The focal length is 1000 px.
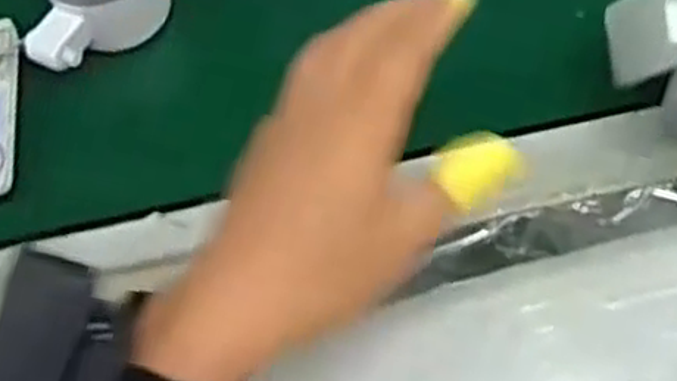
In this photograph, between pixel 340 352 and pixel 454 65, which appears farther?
pixel 454 65

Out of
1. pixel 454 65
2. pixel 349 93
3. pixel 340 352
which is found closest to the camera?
pixel 349 93

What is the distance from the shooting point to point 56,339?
318mm

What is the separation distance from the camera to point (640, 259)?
44.9 cm

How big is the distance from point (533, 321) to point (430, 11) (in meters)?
0.147

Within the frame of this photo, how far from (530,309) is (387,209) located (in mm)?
116

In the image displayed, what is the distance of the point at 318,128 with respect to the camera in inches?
13.96

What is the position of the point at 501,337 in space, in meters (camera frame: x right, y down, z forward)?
(0.070, 0.062, 0.430)

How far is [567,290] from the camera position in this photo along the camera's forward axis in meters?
0.441

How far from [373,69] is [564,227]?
0.482 ft

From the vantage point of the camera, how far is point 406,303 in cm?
43.7

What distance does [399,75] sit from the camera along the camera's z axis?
1.176 ft

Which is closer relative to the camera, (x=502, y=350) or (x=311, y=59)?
(x=311, y=59)

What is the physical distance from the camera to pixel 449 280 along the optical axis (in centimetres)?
44.4

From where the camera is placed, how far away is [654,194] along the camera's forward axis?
455 mm

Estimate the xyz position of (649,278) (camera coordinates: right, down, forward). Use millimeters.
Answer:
(138, 39, 443)

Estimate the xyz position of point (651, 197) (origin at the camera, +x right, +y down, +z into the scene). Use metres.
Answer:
(0.144, 0.003, 0.456)

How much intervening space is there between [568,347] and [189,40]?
0.495 metres

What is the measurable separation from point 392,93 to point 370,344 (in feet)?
0.406

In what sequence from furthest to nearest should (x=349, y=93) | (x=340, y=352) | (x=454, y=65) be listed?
1. (x=454, y=65)
2. (x=340, y=352)
3. (x=349, y=93)

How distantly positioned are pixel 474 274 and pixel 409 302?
32 millimetres

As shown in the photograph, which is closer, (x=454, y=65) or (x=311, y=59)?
(x=311, y=59)

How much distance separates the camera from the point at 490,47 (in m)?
0.849
